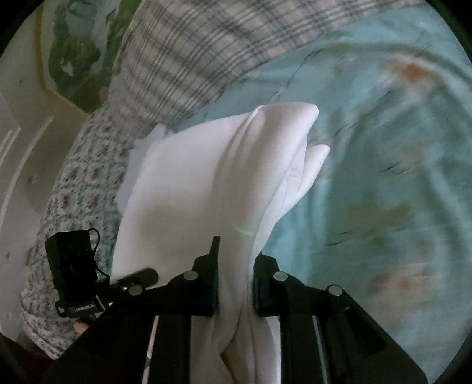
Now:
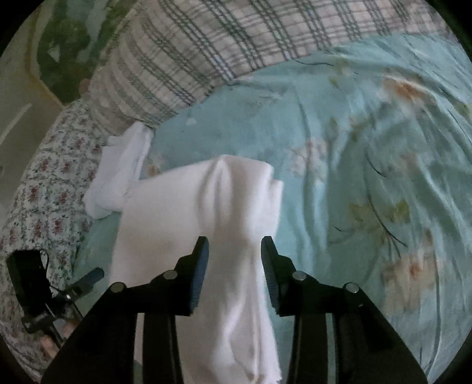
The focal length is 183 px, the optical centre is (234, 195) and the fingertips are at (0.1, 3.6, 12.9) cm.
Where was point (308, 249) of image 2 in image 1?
[306, 251]
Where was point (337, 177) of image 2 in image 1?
[340, 175]
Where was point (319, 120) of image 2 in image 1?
[325, 112]
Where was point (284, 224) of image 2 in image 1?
[285, 224]
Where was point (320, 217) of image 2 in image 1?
[322, 218]
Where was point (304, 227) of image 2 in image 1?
[304, 228]
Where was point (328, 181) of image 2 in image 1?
[332, 178]
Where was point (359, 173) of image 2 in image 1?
[362, 170]
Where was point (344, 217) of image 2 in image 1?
[343, 219]
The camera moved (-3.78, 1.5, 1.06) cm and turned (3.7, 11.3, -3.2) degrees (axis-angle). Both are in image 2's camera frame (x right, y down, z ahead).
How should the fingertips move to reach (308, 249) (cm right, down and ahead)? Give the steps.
Same point in image 1: (306, 251)
Lens distortion: small
Without the rotation = (306, 251) rotated by (-3.7, -11.3, 3.2) degrees = (265, 264)
Disparity in x = 265 − 308 = -43 px
Pixels from centre = 265 − 234 = 31 px
Depth = (focal length × move right − pixels from centre × move ahead) / disparity = (183 × (-3.78) − 31 × 1.06) / (-43) = (-691.74 − 32.86) / (-43) = -724.6 / (-43) = 16.9 cm
Right of the camera ≈ 7.5 cm
Down from the camera ≈ 5.5 cm
From the fingertips = (right, down, depth) − fingertips = (7.5, 5.5, 16.9) − (0.1, 3.6, 12.9) = (7.4, 1.9, 4.0) cm
Between the fingers? no
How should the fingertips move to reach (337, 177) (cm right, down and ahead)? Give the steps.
Same point in image 1: (340, 175)
Lens distortion: large, but it mostly cancels out here
Without the rotation = (340, 175) rotated by (-3.7, -11.3, 3.2) degrees = (296, 193)
Disparity in x = 296 − 337 = -41 px
Pixels from centre = 296 − 234 = 62 px
Depth = (focal length × move right − pixels from centre × move ahead) / disparity = (183 × (-3.78) − 62 × 1.06) / (-41) = (-691.74 − 65.72) / (-41) = -757.46 / (-41) = 18.5 cm
Right of the camera ≈ 11.9 cm
Down from the camera ≈ -2.0 cm
From the fingertips = (right, down, depth) − fingertips = (11.9, -2.0, 18.5) − (0.1, 3.6, 12.9) = (11.8, -5.6, 5.6) cm
Between the fingers? no
